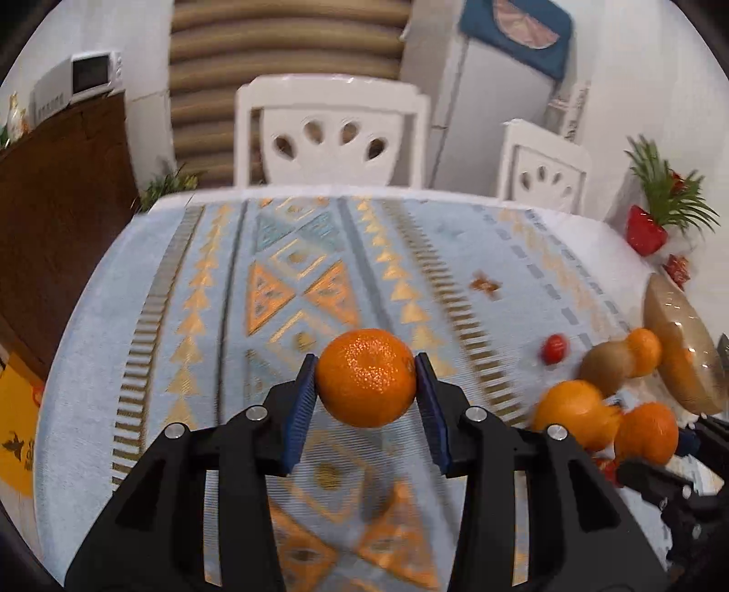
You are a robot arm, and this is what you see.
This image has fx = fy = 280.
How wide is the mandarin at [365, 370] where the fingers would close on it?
0.039 metres
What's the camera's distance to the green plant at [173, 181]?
1.292 metres
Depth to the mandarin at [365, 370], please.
0.100 metres
